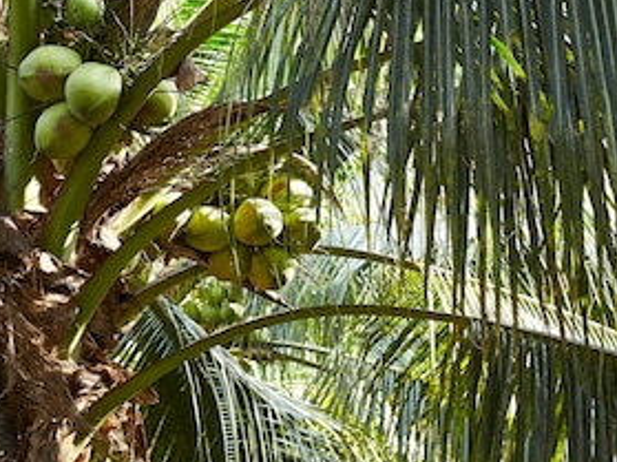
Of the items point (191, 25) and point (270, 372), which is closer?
point (191, 25)

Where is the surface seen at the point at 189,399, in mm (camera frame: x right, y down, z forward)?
(-315, 443, 4598)

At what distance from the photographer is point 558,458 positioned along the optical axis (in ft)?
12.3

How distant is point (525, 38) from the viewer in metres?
2.16

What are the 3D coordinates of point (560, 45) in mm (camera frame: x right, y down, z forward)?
(311, -230, 2158)

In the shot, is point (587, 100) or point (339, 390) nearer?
point (587, 100)

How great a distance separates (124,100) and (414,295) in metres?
1.67

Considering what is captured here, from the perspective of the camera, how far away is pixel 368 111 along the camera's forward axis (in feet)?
7.11

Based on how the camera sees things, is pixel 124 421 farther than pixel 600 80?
Yes

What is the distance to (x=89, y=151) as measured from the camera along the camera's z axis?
10.2 ft

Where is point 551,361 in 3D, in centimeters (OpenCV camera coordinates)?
(49, 26, 358)

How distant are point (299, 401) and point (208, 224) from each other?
6.04 ft

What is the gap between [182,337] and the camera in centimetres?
490

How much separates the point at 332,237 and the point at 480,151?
400cm

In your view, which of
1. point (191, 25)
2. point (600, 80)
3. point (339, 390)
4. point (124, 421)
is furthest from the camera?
point (339, 390)

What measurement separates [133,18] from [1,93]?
1.25 feet

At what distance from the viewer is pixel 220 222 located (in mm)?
3366

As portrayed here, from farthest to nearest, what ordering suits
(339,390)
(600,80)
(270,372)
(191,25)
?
(270,372), (339,390), (191,25), (600,80)

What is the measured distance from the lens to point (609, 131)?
6.91 feet

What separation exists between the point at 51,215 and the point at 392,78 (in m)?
1.14

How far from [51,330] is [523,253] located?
1066 millimetres

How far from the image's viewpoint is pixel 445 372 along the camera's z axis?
3.85 meters

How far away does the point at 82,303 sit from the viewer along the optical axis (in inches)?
126
